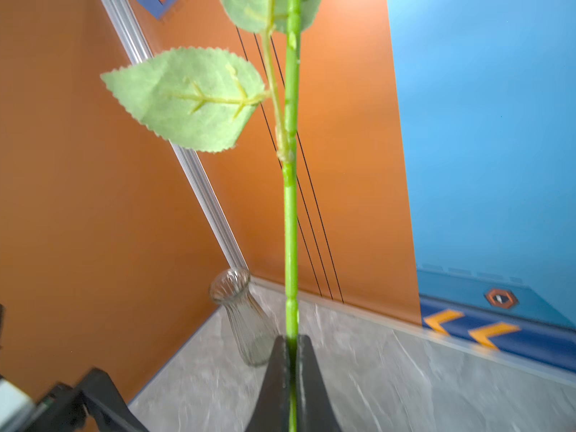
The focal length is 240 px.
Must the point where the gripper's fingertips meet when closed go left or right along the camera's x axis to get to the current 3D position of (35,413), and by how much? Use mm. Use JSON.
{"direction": "left", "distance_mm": 213}

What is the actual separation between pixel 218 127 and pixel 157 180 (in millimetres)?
717

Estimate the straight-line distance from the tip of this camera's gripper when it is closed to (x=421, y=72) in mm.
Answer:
384

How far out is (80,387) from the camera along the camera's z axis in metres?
0.229

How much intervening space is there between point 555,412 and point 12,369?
99.4 cm

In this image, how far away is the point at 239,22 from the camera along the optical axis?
8.5cm

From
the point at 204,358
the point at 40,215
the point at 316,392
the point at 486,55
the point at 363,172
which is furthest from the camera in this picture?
the point at 204,358

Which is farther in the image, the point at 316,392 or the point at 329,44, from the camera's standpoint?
the point at 329,44

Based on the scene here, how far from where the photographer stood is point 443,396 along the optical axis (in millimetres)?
432

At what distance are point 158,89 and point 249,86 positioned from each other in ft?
0.099

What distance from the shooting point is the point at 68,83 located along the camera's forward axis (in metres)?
0.550

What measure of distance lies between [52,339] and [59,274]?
0.454 ft

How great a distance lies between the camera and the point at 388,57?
13.60 inches

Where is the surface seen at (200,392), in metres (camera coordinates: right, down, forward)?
(-0.208, 0.393, 0.592)

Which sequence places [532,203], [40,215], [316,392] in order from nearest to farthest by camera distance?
[316,392] → [532,203] → [40,215]

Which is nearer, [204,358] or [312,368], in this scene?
[312,368]

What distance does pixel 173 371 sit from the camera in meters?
0.670

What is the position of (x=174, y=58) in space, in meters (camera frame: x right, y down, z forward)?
(-0.038, -0.050, 0.081)

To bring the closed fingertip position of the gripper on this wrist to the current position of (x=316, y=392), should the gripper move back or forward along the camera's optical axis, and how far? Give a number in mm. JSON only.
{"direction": "back", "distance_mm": 29}

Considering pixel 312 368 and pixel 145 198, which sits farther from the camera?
pixel 145 198

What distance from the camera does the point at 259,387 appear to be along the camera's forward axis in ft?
1.823

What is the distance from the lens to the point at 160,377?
0.666 m

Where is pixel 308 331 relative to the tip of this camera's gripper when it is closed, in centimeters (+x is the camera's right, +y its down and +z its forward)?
(5.3, 23.1, 53.8)

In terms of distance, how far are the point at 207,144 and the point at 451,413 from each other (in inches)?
21.78

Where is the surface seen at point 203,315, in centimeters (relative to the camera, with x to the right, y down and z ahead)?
(-29.0, 32.0, 84.8)

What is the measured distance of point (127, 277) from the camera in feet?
2.194

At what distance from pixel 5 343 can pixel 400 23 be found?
2.947 ft
